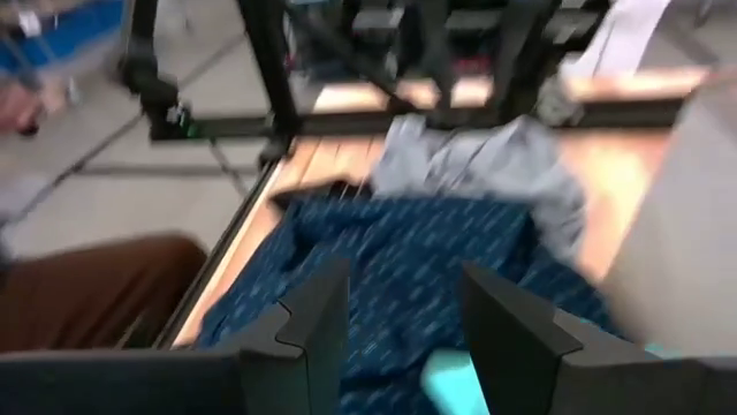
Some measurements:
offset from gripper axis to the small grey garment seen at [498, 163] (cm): right: 12.1, then down: 3.5
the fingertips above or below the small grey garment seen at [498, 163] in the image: below
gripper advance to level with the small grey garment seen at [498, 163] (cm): 28.1
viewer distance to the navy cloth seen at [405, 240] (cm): 27.2
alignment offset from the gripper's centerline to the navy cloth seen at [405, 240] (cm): right: 1.5, then down: 6.1
